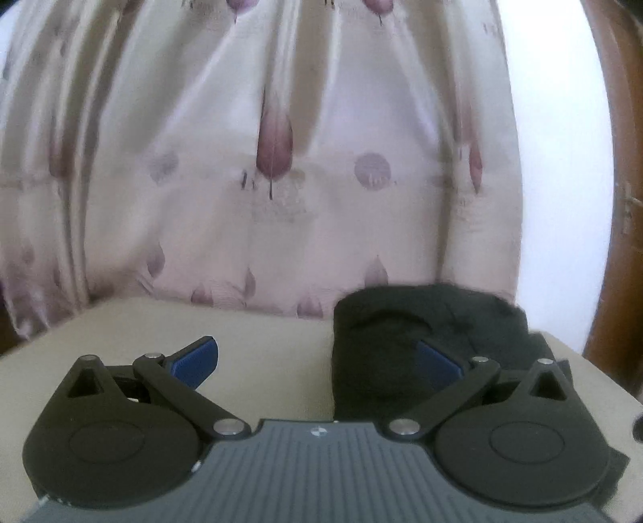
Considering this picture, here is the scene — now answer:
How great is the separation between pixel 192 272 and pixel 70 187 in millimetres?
398

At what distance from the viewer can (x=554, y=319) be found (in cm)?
65.0

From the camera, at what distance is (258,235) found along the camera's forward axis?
23.48 inches

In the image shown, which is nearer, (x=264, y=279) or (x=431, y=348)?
(x=431, y=348)

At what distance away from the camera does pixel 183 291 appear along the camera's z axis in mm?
668

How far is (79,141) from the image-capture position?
0.505 metres

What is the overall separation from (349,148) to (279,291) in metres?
0.335

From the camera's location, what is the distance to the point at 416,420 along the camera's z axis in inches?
2.47

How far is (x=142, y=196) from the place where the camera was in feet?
1.956

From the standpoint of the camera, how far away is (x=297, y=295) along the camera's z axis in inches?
25.74

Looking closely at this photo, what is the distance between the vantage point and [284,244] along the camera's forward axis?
611mm

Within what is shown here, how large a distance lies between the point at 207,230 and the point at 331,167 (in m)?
0.301

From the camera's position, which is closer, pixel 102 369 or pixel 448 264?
pixel 102 369

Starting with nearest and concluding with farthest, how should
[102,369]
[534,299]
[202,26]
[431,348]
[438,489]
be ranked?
[438,489]
[102,369]
[431,348]
[202,26]
[534,299]

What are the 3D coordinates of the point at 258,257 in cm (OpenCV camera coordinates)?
(-12.3, -2.0, 61.2)

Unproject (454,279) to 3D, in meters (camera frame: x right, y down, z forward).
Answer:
(0.295, 0.026, 0.608)

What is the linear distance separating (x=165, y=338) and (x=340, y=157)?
1.610ft

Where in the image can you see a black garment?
[426, 326]
